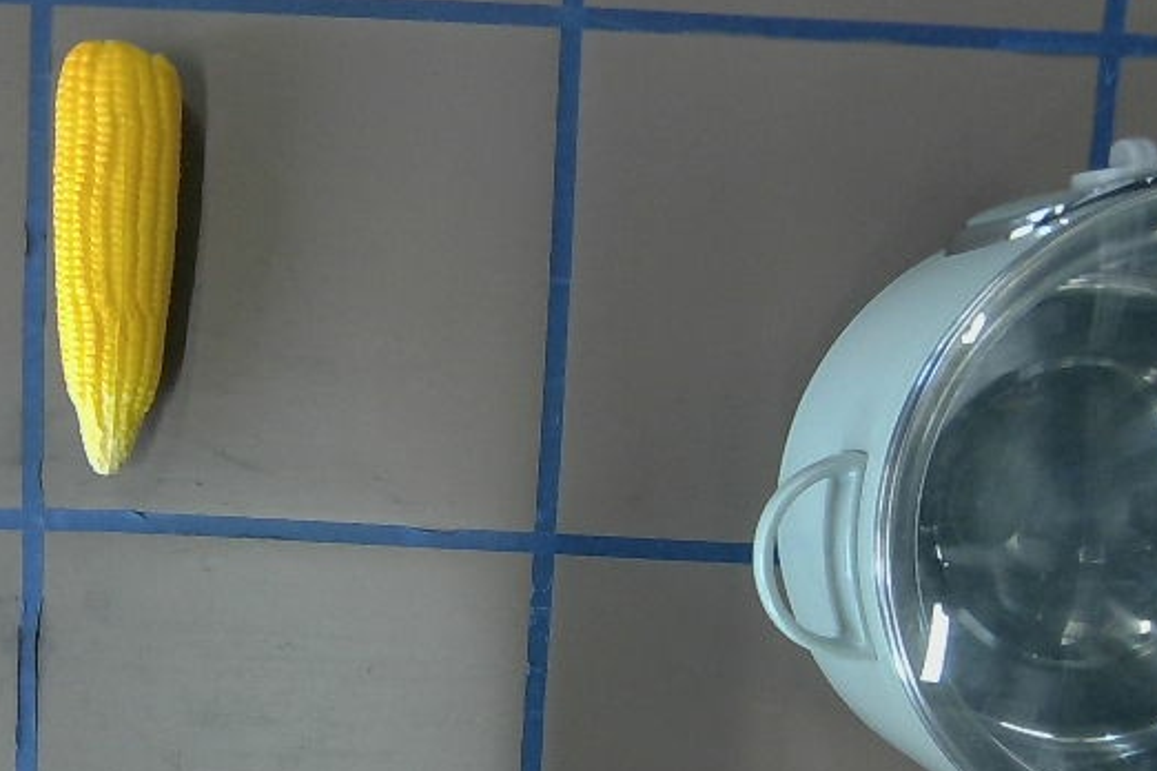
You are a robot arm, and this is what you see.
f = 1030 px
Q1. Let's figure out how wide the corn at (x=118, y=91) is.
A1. Maybe 0.047 m.

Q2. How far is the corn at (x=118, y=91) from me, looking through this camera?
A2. Its depth is about 0.427 m.

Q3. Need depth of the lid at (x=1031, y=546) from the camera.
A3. 0.431 m, roughly.

